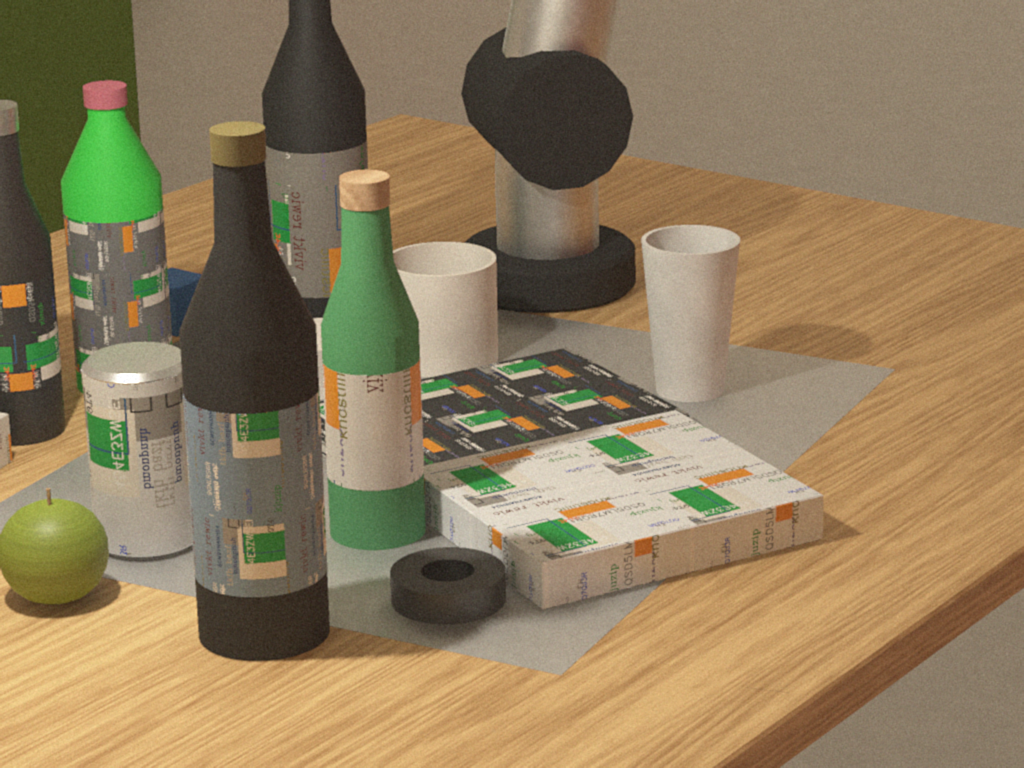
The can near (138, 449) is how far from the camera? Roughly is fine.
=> 1.7 meters
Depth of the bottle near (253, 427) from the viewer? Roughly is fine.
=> 1.5 meters
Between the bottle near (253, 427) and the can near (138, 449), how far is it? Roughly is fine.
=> 0.2 meters
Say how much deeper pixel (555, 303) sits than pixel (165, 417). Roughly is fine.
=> 0.4 meters
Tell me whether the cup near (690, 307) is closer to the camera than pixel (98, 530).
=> No
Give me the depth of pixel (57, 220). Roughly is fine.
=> 3.8 meters
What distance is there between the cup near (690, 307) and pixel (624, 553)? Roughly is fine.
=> 0.3 meters
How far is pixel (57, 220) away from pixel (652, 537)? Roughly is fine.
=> 2.3 meters
